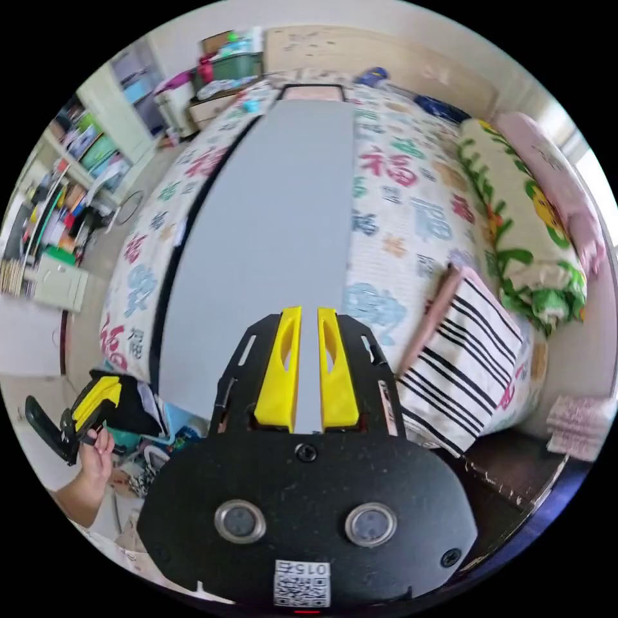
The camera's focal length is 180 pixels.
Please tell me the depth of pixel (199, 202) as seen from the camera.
around 56.4 cm

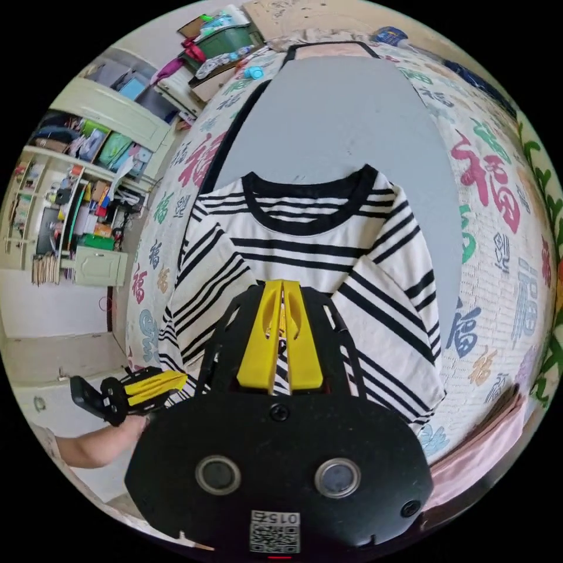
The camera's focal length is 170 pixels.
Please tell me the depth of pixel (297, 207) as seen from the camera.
around 27.8 cm

